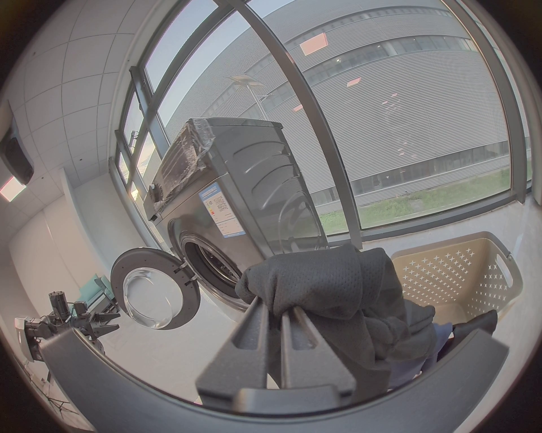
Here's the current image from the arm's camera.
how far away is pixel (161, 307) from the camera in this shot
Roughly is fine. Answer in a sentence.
Looking through the camera, pixel (161, 307) is about 0.51 m away.

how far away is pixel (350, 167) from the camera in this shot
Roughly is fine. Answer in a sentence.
Looking through the camera, pixel (350, 167) is about 0.83 m away.

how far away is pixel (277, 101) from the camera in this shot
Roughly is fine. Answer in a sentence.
Looking through the camera, pixel (277, 101) is about 0.79 m away.

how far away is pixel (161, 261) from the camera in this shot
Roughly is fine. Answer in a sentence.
Looking through the camera, pixel (161, 261) is about 0.53 m away.

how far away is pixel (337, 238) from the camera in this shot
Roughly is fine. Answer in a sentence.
Looking through the camera, pixel (337, 238) is about 1.05 m away.

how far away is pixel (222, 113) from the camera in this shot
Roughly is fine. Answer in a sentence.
Looking through the camera, pixel (222, 113) is about 1.00 m away.

